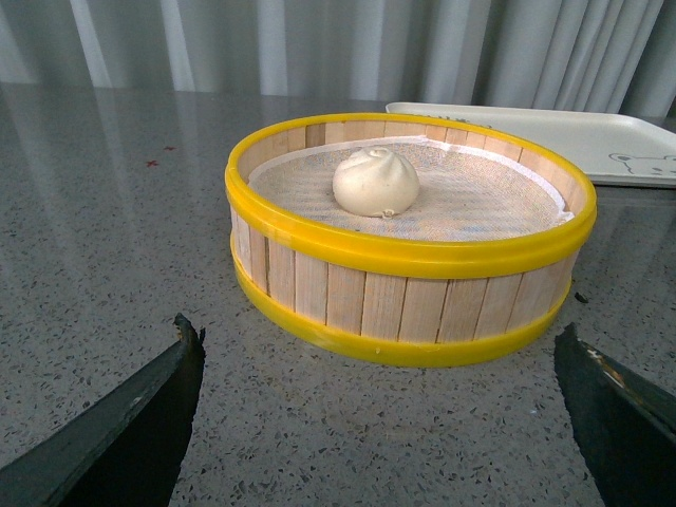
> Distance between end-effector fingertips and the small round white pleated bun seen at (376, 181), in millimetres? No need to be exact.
183 mm
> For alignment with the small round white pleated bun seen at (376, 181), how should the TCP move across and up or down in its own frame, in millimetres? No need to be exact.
16 mm to the right and 22 mm down
